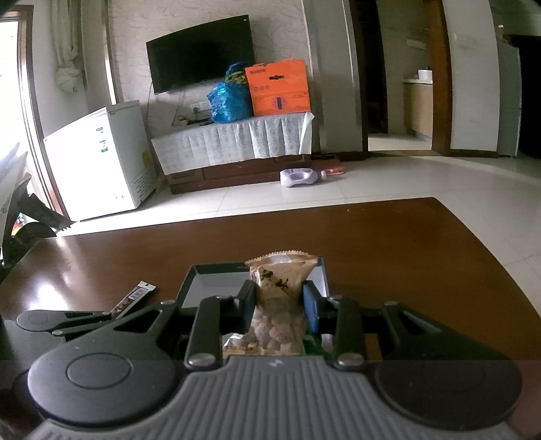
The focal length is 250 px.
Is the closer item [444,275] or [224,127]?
[444,275]

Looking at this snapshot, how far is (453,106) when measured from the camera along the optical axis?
178.6cm

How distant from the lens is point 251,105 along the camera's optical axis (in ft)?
5.298

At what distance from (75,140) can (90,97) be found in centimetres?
80.3

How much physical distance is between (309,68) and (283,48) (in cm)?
27.3

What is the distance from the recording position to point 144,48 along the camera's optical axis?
1.599 metres

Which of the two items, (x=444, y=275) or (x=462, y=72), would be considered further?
(x=462, y=72)

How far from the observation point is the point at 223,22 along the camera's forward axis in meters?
1.458

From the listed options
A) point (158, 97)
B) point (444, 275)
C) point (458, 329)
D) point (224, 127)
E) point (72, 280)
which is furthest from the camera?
point (158, 97)

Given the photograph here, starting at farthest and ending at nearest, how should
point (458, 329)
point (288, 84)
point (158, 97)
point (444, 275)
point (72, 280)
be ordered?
point (158, 97)
point (288, 84)
point (72, 280)
point (444, 275)
point (458, 329)

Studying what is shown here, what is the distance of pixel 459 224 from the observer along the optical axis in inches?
14.77

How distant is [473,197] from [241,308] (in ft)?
6.044

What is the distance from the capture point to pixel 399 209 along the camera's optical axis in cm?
45.0

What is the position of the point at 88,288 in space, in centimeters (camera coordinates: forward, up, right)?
(35.2, -11.8, -33.9)

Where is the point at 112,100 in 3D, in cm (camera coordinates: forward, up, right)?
(178.9, 116.6, -153.3)

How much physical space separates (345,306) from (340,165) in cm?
189.6

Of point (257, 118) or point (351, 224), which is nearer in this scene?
point (351, 224)

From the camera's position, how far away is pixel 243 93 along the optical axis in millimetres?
1532

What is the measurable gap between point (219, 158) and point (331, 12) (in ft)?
4.981

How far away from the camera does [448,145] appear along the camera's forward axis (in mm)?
1999

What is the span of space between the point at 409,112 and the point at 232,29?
2.380 m

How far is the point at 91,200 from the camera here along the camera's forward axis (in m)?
1.691

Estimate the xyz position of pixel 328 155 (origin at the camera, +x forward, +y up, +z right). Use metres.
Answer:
(2.052, 0.583, 0.458)
